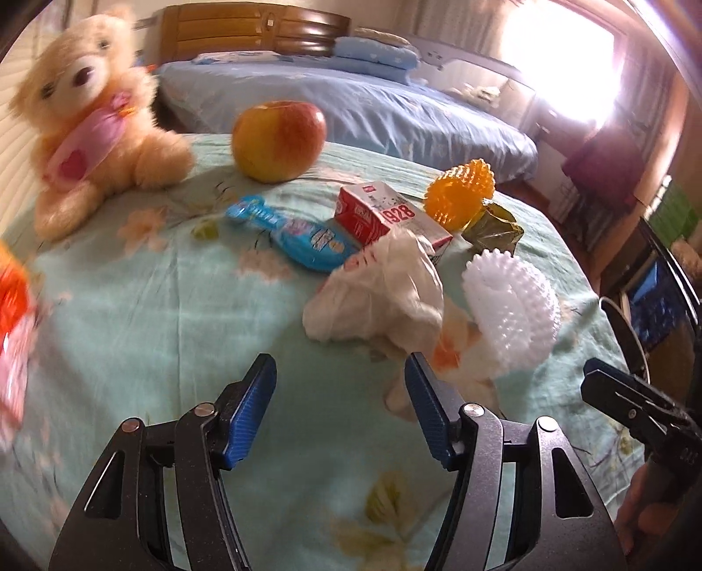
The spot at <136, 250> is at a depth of 0.164m.
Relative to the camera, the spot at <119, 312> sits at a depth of 0.128m.
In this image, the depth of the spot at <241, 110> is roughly 0.416m.
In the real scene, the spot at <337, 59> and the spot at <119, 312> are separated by 1.802m, point to point.
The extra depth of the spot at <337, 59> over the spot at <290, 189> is 0.986m.
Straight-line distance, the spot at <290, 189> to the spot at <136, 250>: 0.145m.
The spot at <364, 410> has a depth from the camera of 0.128m.
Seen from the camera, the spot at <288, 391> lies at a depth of 0.127m.
